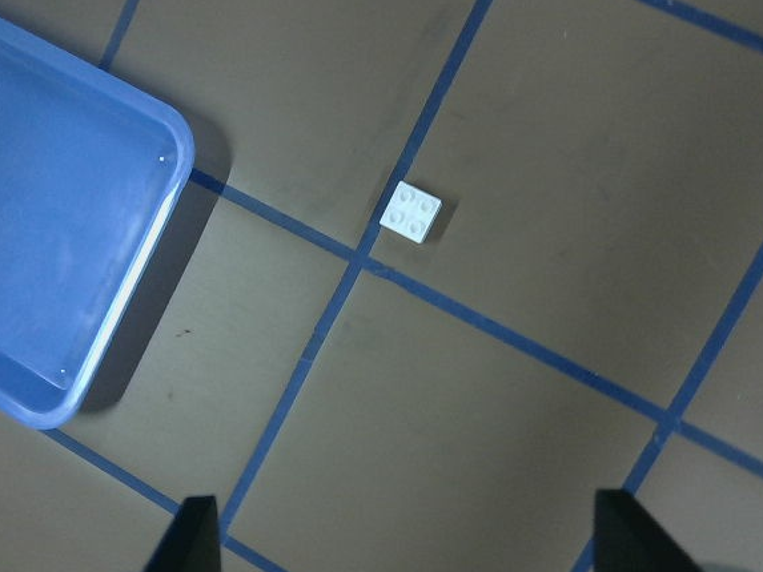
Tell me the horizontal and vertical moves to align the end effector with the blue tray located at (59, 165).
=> 25 centimeters to the left and 11 centimeters up to line up with the blue tray.
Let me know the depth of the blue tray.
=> Close to 49 centimeters.
